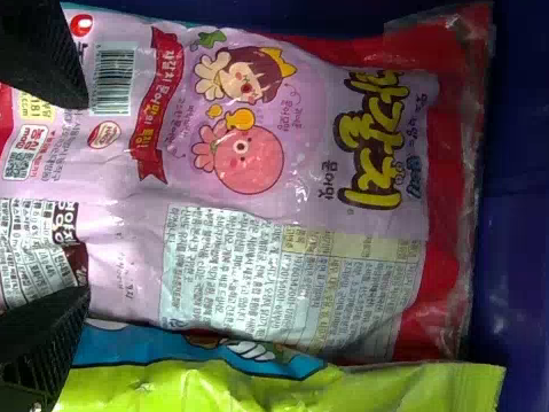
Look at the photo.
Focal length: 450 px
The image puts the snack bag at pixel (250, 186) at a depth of 17 centimeters.
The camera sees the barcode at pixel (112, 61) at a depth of 18 centimeters.
